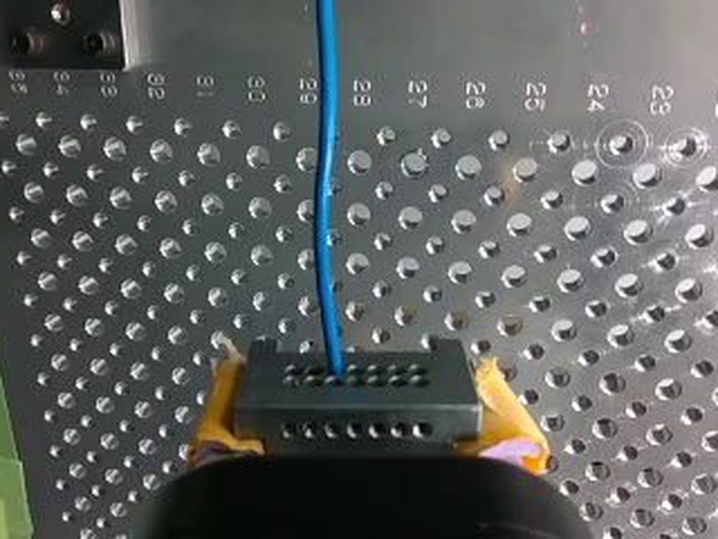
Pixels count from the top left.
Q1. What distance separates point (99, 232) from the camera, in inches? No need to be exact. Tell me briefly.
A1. Looking through the camera, point (99, 232) is about 11 in away.

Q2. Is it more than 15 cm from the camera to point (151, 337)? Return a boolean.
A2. True

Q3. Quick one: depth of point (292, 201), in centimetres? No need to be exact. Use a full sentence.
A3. From where the picture was taken, point (292, 201) is about 26 cm away.

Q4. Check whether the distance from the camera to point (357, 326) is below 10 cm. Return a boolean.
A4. False

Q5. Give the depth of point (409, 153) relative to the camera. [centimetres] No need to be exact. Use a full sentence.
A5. From where the picture was taken, point (409, 153) is about 25 cm away.

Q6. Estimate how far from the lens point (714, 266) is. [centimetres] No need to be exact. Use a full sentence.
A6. The estimated depth of point (714, 266) from the camera is 24 cm.

